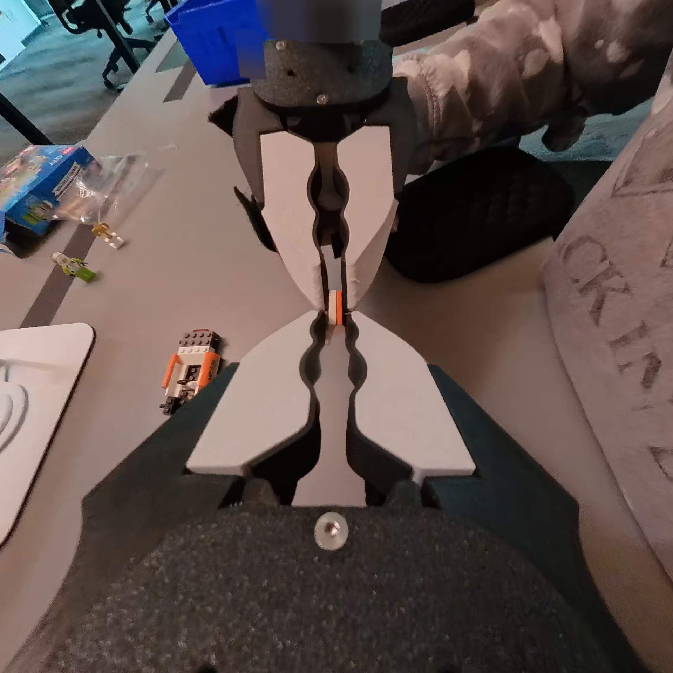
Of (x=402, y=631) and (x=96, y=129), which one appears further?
(x=96, y=129)

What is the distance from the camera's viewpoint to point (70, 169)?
44.5 centimetres

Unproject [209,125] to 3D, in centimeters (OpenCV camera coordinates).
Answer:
(-22.5, -37.3, 49.9)

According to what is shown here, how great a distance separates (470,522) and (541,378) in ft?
0.696

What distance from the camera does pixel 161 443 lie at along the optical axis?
0.220 feet

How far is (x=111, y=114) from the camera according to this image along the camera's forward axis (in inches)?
24.23

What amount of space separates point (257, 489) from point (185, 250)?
1.236 feet

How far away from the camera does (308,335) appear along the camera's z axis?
108 mm

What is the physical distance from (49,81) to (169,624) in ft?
16.583

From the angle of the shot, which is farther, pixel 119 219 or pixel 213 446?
pixel 119 219

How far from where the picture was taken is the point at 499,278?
25.9 cm

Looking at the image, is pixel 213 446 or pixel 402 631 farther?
pixel 213 446

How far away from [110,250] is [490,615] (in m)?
0.506

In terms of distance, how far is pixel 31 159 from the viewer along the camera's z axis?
18.01 inches

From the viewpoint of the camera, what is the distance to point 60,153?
450 mm

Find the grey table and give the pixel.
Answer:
[175, 255]

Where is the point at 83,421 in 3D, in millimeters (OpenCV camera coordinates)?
(-248, 83, 276)

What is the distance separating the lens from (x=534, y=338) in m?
0.230
